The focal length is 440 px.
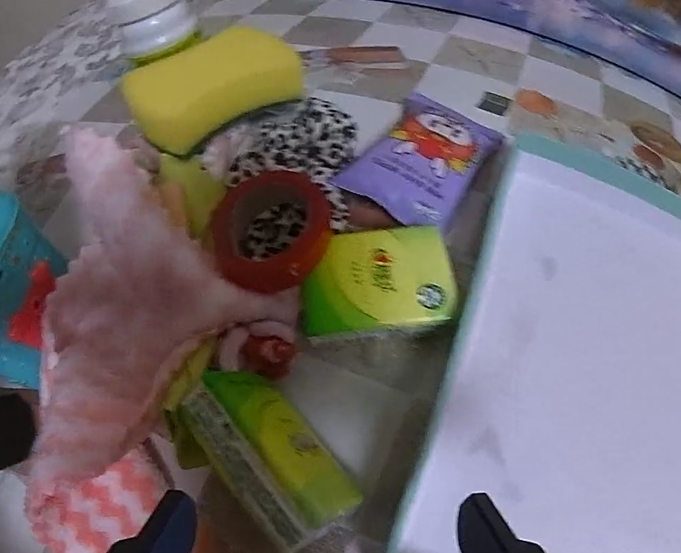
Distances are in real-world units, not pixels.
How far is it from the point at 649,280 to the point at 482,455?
5.44 inches

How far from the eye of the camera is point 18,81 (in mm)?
429

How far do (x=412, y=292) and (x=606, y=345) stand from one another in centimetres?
9.9

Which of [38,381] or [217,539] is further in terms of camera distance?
[38,381]

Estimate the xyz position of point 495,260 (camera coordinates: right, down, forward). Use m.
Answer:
(0.075, -0.010, 0.208)

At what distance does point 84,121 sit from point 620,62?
475 mm

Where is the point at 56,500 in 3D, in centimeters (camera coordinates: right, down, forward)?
(-11.7, 8.4, 13.4)

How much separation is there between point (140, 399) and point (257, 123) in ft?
0.570

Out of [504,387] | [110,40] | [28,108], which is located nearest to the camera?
[504,387]

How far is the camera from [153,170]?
24.0 cm

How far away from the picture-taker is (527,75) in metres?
0.301

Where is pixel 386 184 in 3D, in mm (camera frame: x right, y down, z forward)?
(23, -48, 223)

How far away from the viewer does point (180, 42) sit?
0.265m

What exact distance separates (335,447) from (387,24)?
357mm

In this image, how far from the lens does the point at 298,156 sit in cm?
22.1

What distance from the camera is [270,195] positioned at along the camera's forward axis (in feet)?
0.660

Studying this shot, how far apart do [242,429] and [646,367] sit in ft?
0.611

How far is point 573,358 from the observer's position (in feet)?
0.588

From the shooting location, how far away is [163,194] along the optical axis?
0.198 metres

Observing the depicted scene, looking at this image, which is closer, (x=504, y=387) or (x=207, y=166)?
(x=504, y=387)

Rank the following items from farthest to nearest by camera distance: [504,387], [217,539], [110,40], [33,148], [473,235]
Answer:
[110,40], [33,148], [473,235], [504,387], [217,539]

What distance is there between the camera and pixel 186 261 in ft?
0.518

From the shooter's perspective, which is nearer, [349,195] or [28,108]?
[349,195]
